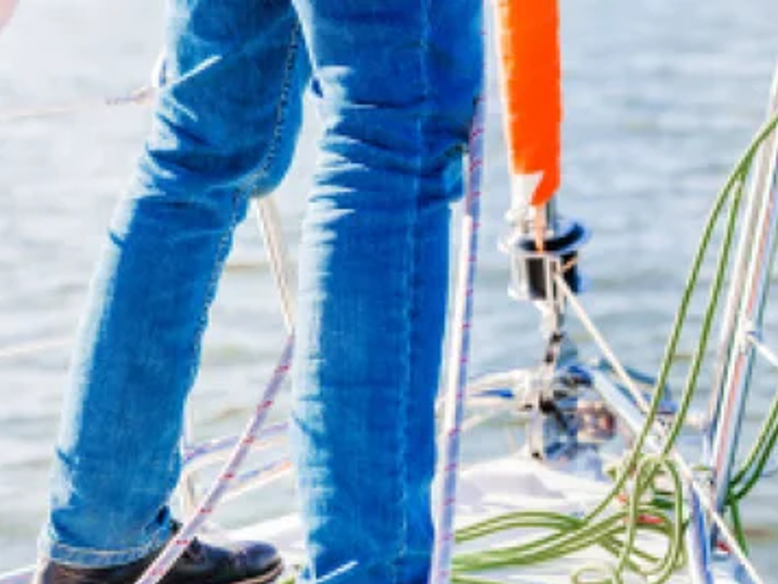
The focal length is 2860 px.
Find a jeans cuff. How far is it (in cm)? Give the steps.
Location: (99, 554)
Opposite edges: (40, 554), (162, 545)
Apparent span = √((162 − 40)² + (554 − 545)²) = 122 px
Physical span ≈ 12.1 cm
Depth = focal length × physical span / apparent span = 2860 × 12.1 / 122 = 283.7 cm
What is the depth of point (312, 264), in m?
2.492
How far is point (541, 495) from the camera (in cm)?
331.4
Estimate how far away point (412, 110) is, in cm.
243.7
